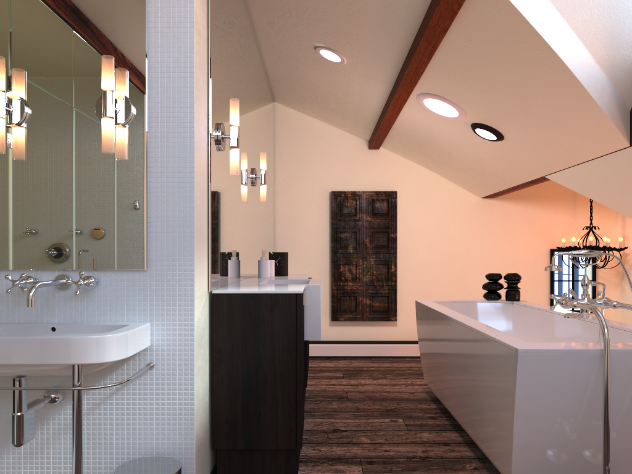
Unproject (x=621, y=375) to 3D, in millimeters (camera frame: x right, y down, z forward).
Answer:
(1115, 425, 1994)

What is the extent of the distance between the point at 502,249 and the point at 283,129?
248cm

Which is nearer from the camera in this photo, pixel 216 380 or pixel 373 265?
pixel 216 380

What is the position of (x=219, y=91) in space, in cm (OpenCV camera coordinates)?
(-42, -73, 239)

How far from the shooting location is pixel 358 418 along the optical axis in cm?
332

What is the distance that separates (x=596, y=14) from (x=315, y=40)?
165cm

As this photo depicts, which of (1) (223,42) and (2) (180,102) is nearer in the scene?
(2) (180,102)

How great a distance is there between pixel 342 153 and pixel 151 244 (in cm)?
372

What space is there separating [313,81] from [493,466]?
306 cm

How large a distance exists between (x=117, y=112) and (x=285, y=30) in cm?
192

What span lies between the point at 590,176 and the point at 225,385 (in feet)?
8.40

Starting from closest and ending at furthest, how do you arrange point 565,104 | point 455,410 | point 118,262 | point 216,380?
point 118,262, point 216,380, point 565,104, point 455,410

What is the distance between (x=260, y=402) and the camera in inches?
87.7

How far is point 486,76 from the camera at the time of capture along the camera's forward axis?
2.92m

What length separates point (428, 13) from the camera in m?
2.53

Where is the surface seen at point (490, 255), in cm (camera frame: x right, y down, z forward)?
(173, -4, 542)

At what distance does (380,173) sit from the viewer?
5.43m

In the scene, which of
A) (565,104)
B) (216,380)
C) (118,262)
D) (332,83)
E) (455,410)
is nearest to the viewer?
(118,262)

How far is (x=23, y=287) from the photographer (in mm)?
1836

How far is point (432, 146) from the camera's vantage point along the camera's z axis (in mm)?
4614

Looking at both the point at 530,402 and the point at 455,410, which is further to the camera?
the point at 455,410

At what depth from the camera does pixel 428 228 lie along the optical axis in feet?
17.8

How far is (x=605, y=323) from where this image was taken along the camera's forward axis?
1.95m
